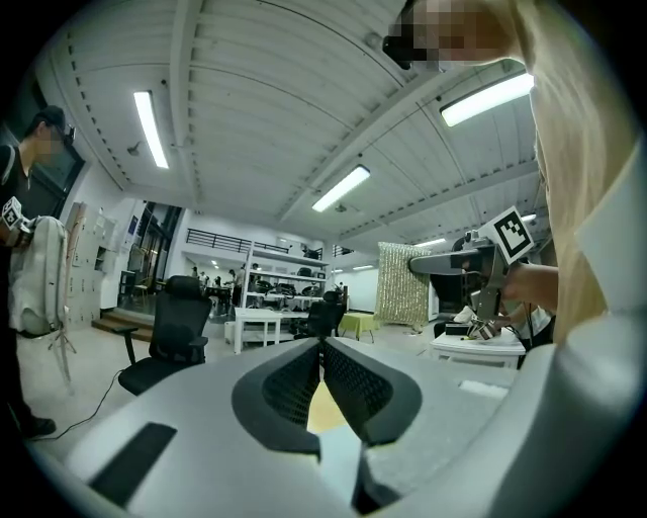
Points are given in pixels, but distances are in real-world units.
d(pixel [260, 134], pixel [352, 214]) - 2.61 m
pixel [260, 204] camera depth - 3.30 m
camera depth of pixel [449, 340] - 0.90 m
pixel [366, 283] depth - 6.22 m
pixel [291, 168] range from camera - 2.23 m
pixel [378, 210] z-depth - 3.37 m
